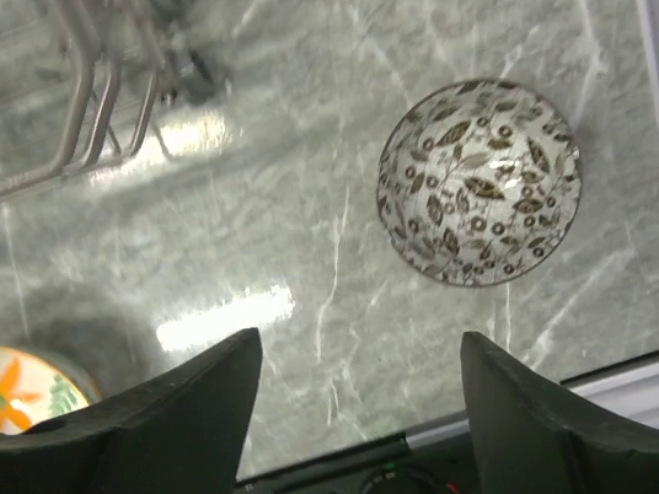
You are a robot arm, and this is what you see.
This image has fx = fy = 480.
true width of the speckled bowl ... 116 mm.
distance camera to the speckled bowl ... 321 mm.
